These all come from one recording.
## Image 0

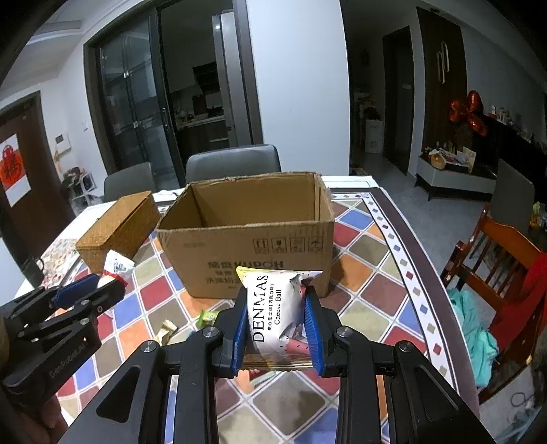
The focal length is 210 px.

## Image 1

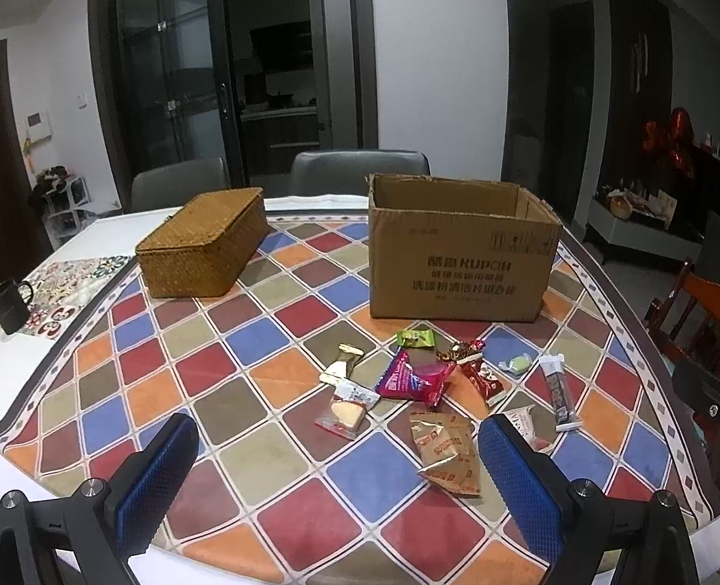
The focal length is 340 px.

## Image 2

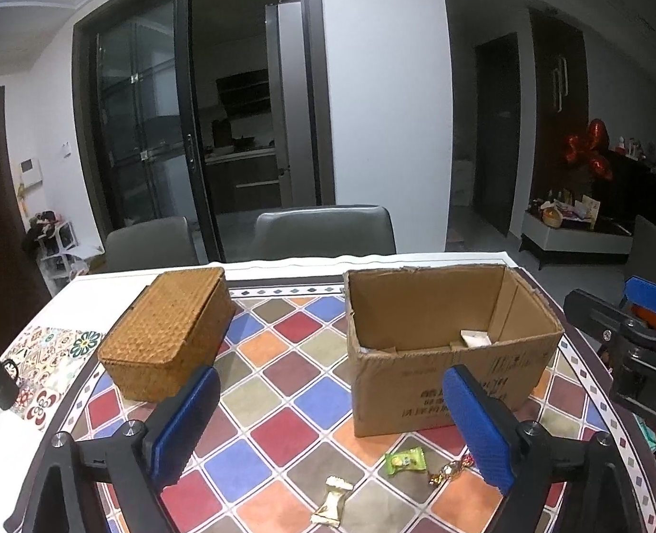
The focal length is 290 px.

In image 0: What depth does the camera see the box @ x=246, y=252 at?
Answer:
around 26 cm
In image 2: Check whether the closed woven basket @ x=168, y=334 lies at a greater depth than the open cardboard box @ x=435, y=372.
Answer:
yes
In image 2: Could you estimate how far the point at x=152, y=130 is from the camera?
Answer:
around 134 cm
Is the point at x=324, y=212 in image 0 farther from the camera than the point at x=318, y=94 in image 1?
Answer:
no
